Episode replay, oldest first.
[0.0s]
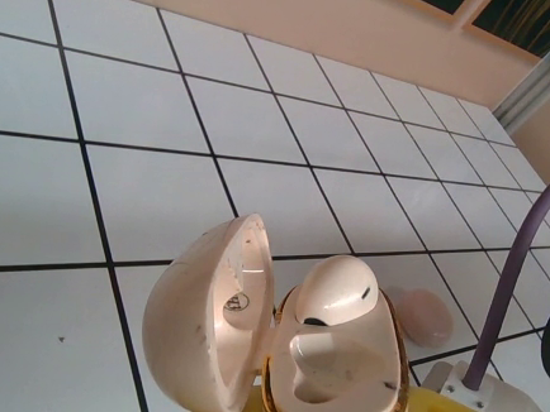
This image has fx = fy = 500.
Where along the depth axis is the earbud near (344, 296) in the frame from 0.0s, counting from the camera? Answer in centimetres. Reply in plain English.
Roughly 9.1 cm.
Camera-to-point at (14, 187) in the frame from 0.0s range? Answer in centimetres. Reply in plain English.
Around 30.7 cm.
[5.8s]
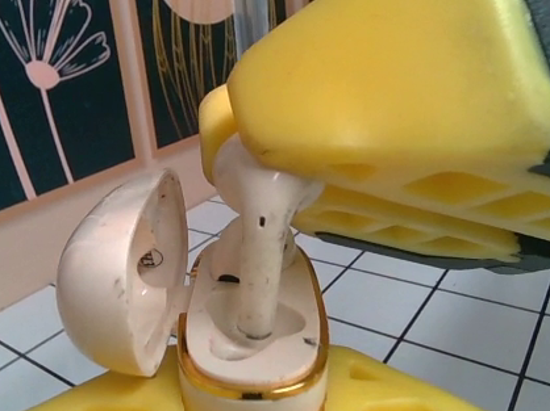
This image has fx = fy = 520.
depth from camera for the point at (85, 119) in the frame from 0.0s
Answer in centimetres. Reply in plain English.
The point at (85, 119) in the frame from 0.0s sits about 37.1 cm away.
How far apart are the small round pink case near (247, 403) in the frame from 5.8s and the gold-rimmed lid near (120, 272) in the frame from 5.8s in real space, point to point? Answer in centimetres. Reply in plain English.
approx 2.3 cm
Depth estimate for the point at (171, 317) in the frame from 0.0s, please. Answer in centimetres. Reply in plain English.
About 6.9 cm from the camera.
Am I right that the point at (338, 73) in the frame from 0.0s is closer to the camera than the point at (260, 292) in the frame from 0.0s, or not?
no
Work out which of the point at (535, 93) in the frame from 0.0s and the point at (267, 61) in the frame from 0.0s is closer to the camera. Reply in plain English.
The point at (267, 61) in the frame from 0.0s, by the look of it.
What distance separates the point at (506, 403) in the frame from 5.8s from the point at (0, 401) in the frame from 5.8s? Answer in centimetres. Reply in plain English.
Close to 41.1 cm.
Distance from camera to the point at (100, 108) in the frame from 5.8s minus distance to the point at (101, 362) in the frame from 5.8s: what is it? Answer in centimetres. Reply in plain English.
57.5 cm more distance.
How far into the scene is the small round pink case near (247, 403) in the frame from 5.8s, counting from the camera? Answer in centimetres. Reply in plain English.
Roughly 6.6 cm.
